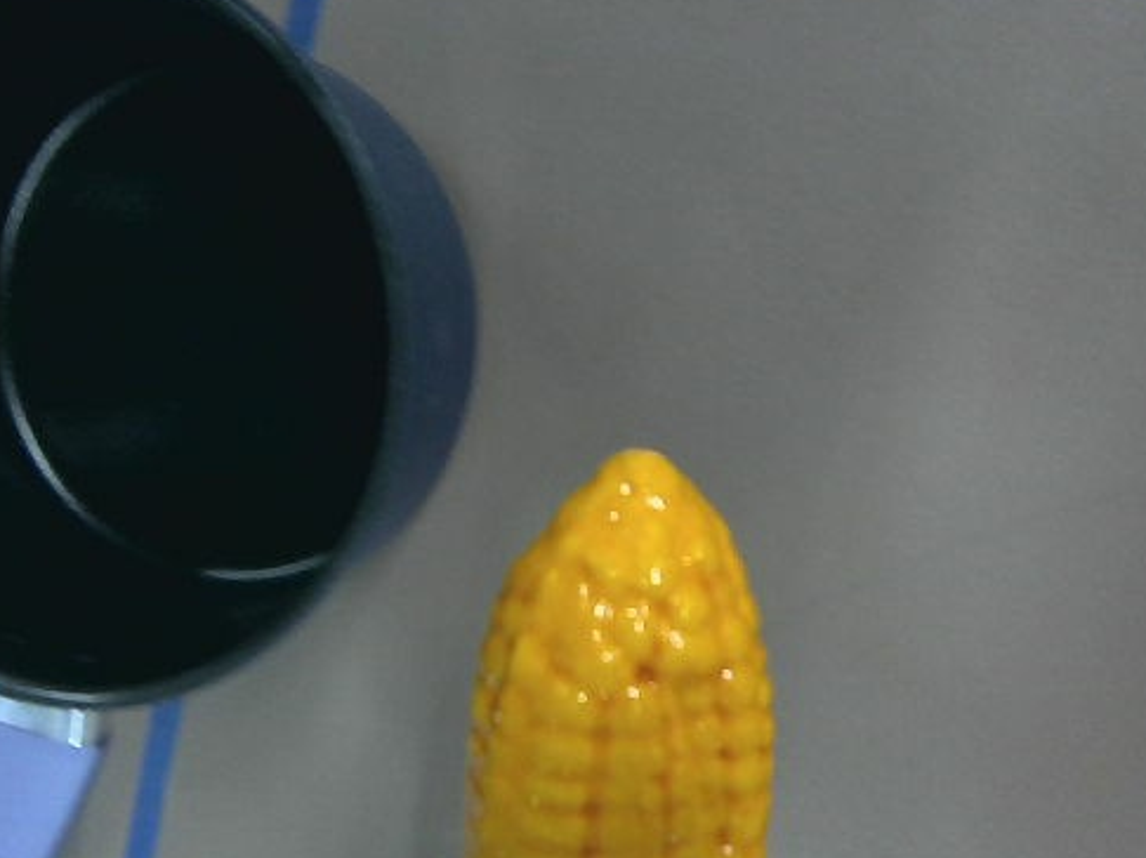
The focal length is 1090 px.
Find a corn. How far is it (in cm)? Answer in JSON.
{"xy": [621, 710], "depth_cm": 13.1}
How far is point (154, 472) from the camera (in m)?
0.333
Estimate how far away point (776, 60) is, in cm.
28.5
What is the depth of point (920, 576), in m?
0.290
